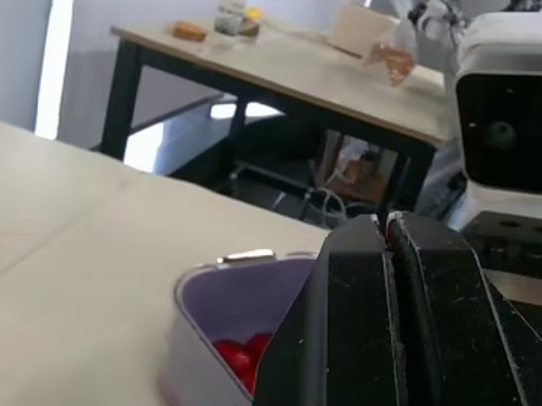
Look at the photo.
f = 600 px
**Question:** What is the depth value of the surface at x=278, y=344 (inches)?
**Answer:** Estimated at 2.7 in.

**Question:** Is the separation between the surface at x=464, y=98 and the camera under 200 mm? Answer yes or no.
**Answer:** yes

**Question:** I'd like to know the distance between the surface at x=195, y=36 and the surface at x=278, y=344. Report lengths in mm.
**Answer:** Somewhere around 1344 mm.

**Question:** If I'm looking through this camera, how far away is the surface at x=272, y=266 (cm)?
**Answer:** 40.4 cm from the camera.

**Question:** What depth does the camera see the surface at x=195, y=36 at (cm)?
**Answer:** It's roughly 134.5 cm from the lens.

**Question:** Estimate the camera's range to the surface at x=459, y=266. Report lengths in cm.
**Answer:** I'd estimate 7.1 cm.

